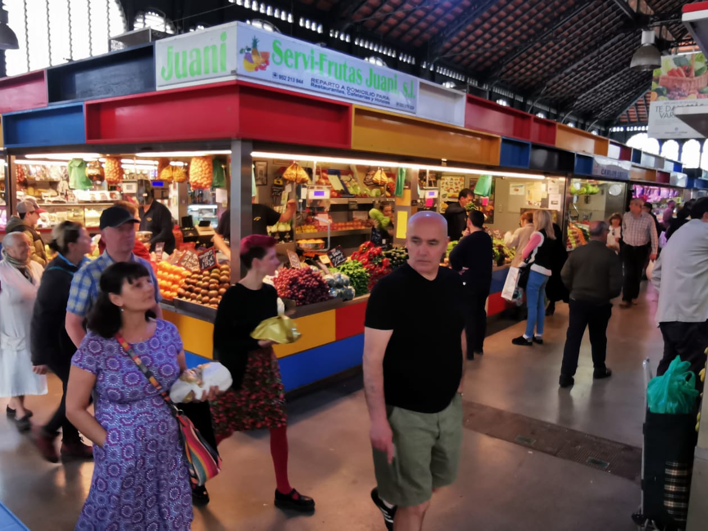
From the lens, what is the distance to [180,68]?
5.10 metres

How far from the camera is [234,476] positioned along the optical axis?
4.08 m

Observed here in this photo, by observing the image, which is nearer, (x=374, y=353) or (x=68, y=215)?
(x=374, y=353)

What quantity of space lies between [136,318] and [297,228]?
20.0ft

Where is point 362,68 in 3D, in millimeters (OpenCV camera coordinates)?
(95, -2020, 5804)

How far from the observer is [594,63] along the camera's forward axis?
87.3 feet

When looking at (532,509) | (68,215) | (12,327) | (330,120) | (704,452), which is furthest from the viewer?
(68,215)

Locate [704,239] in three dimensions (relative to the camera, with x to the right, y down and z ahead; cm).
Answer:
(291, -22, 460)

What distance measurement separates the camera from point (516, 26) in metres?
20.6

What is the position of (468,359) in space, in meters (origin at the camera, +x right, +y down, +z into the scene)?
(1.42, 1.15, 6.91)

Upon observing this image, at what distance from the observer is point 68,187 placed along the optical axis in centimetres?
1135

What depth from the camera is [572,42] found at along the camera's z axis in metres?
23.8

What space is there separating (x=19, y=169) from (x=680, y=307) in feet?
35.8

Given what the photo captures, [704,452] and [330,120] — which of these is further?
[330,120]

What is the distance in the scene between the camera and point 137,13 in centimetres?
1475

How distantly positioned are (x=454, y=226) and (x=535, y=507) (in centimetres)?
635

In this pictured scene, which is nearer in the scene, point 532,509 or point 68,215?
point 532,509

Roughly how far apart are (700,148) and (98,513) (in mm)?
36544

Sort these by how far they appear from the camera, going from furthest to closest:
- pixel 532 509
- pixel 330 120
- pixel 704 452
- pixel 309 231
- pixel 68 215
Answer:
pixel 68 215, pixel 309 231, pixel 330 120, pixel 532 509, pixel 704 452

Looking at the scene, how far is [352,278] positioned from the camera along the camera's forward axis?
6.52 metres

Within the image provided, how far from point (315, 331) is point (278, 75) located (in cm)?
244

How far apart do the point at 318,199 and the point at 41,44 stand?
35.9 ft

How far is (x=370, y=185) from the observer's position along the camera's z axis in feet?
30.8
